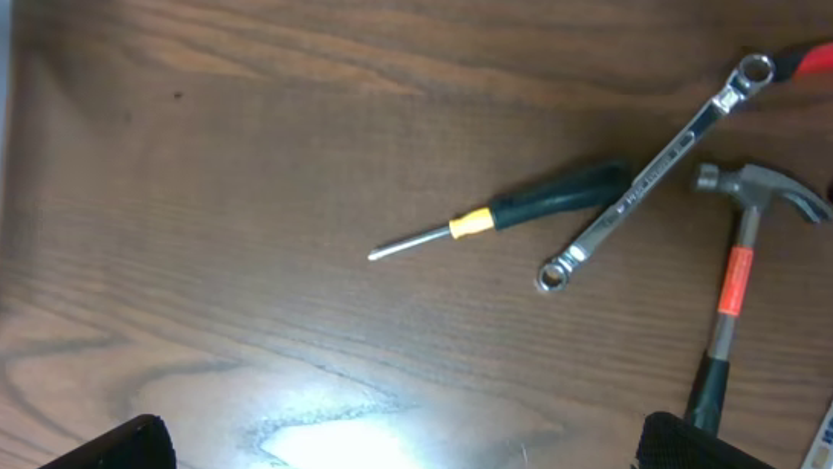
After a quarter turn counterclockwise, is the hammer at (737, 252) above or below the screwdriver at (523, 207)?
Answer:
above
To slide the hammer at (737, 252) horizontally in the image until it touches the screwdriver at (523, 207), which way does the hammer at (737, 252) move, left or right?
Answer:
left
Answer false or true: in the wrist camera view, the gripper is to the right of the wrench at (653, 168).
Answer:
false
